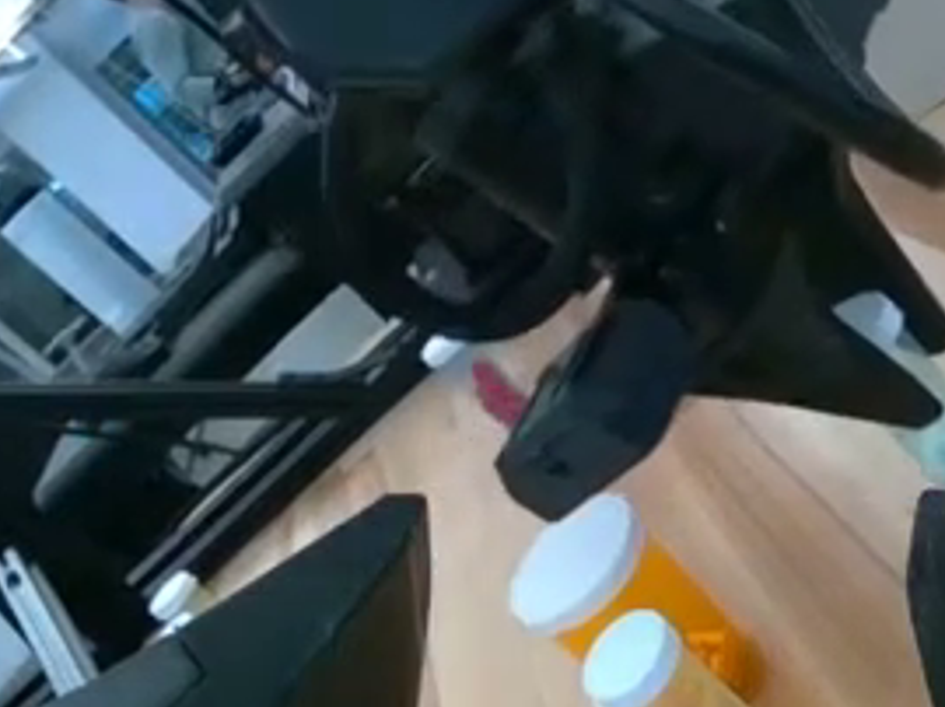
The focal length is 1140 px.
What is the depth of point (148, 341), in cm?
115.4
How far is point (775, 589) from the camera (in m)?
0.354
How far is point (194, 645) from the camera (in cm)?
7.3
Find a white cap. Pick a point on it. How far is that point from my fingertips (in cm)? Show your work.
Where the fingertips would meet: pixel (678, 542), depth ≈ 10.9 cm
White cap: pixel (582, 554), depth ≈ 31.2 cm
Forward = object depth - fingertip depth = 31.2 - 10.9 = 20.3 cm
Right of the fingertips ≈ -0.7 cm
Down from the fingertips ≈ 3.8 cm
Total distance = sqrt(forward^2 + right^2 + down^2) = sqrt(20.3^2 + (-0.7)^2 + 3.8^2) = 20.7 cm
